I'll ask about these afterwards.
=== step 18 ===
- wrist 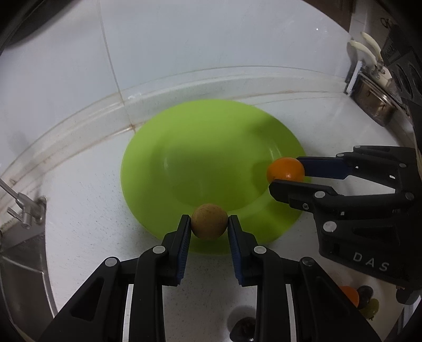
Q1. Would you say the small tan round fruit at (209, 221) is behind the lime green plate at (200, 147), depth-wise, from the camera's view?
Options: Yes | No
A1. No

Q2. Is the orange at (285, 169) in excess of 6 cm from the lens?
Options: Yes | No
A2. Yes

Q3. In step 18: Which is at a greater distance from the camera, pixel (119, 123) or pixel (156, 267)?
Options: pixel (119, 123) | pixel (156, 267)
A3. pixel (119, 123)

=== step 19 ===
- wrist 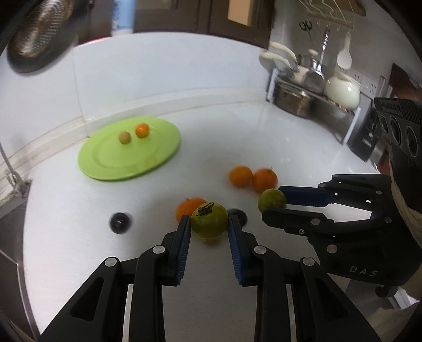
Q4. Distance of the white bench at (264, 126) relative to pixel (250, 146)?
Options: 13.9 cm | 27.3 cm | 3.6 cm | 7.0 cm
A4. 13.9 cm

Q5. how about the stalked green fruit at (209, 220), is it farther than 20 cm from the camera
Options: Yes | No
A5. No

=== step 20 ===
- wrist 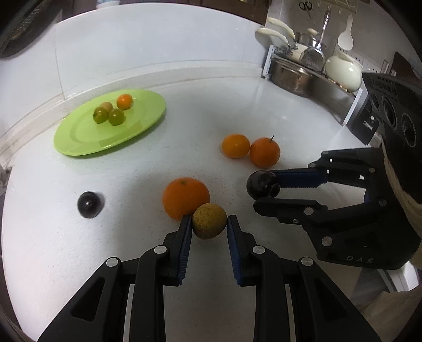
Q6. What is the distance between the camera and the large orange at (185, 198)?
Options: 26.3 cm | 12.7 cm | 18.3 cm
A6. 12.7 cm

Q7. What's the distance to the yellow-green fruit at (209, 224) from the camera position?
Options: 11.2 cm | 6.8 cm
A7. 11.2 cm

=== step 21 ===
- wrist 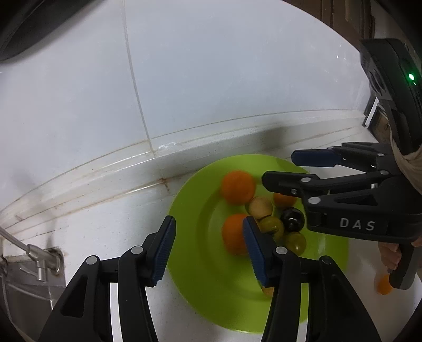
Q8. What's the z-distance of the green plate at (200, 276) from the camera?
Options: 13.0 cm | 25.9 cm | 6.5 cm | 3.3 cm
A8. 13.0 cm

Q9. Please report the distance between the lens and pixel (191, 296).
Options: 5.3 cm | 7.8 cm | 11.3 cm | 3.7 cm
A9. 11.3 cm

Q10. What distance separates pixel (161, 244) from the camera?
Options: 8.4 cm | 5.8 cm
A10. 8.4 cm

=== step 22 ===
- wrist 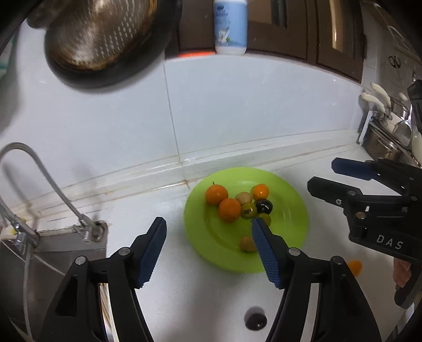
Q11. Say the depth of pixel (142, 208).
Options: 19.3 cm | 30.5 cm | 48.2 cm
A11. 30.5 cm

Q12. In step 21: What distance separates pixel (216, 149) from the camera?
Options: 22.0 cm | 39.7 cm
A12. 22.0 cm

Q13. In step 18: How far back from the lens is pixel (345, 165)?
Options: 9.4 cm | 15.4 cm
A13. 9.4 cm

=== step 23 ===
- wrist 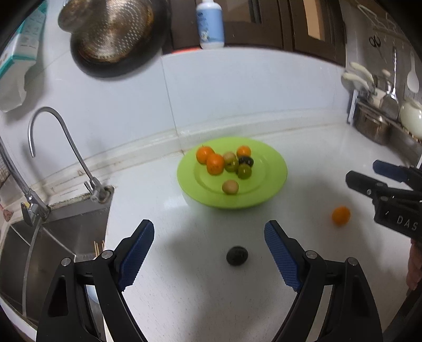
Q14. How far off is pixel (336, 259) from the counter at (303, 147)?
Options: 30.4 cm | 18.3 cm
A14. 30.4 cm

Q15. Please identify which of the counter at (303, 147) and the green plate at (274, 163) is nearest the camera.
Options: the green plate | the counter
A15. the green plate

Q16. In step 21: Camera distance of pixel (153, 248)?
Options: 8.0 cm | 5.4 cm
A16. 8.0 cm

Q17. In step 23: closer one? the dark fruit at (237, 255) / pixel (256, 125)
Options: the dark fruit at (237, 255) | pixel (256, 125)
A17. the dark fruit at (237, 255)

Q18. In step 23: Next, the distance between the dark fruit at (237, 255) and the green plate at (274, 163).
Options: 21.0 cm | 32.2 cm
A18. 21.0 cm

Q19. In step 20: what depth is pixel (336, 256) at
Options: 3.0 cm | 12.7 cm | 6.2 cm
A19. 6.2 cm

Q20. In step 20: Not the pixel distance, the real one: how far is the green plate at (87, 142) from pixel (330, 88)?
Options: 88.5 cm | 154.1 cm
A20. 88.5 cm

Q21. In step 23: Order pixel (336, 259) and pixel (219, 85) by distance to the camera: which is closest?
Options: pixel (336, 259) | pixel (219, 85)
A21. pixel (336, 259)

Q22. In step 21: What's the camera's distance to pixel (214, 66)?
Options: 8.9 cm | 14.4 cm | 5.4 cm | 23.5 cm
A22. 14.4 cm

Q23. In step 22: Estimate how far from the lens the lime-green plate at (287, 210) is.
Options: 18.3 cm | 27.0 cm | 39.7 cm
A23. 27.0 cm

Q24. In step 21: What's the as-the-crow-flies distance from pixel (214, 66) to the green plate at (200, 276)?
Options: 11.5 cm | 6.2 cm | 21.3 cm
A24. 21.3 cm

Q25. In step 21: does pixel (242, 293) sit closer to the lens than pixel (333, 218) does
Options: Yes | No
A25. No

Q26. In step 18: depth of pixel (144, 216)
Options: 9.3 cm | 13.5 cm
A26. 13.5 cm

